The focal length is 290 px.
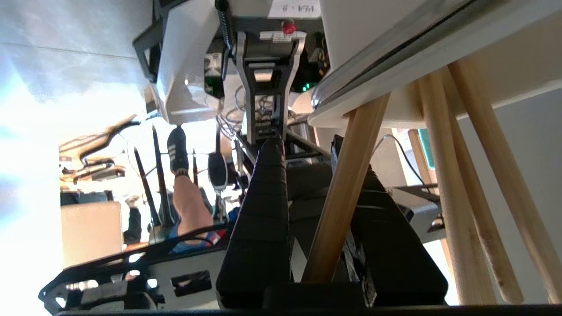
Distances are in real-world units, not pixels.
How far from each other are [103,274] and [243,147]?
451mm

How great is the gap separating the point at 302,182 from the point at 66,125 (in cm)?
128.8

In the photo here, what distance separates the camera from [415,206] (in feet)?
1.58

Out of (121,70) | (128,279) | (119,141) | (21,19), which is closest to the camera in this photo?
(128,279)

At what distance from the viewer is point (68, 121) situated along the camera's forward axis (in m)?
1.25

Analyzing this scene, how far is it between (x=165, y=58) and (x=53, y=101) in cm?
78.3

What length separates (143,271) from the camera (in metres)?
0.37

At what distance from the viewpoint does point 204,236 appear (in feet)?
1.33

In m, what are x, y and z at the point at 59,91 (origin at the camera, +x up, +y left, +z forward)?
(0.254, 0.807, 1.031)

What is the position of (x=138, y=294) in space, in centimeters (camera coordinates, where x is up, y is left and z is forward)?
(-17.3, 18.4, 36.5)

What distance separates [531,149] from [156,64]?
2.431ft

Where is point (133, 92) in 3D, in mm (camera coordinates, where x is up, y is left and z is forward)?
(274, 583, 1123)

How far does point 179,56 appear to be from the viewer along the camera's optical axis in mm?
602

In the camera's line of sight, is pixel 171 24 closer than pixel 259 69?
Yes

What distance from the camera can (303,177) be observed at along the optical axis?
0.53m

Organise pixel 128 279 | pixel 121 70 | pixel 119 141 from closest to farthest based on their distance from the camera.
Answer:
pixel 128 279 → pixel 121 70 → pixel 119 141

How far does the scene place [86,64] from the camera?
3.010ft

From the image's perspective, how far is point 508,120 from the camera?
0.47 metres

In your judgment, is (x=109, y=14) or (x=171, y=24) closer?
(x=171, y=24)

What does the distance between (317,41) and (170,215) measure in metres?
1.20

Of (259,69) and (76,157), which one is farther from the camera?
(76,157)

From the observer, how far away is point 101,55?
0.89 meters

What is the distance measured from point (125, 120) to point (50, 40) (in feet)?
1.84
